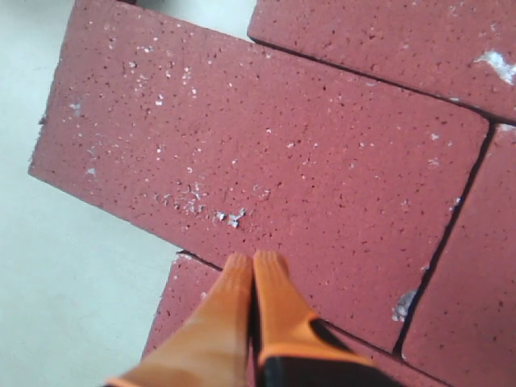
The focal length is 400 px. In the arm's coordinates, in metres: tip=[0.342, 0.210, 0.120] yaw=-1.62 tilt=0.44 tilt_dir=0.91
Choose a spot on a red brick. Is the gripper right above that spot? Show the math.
Red brick: at (176, 125)
Going straight down, the gripper lands at: (315, 224)
Offset right in the picture ~ -0.082 m
Offset up in the picture ~ 0.049 m
Picture right, in the arm's axes = (cos(yaw), sin(yaw)) = (cos(-1.62), sin(-1.62)) = (-0.049, -0.999)
Picture up, in the arm's axes = (-sin(yaw), cos(yaw)) = (0.999, -0.049)
Move = offset right * picture right + offset up * picture up = -0.082 * (-0.049, -0.999) + 0.049 * (0.999, -0.049) = (0.053, 0.080) m
New position = tip + move = (0.342, 0.210) + (0.053, 0.080) = (0.395, 0.290) m
Distance to move = sqrt(0.053**2 + 0.080**2) = 0.096 m
Lined up (within 0.02 m)? 0.096 >= 0.02, so no
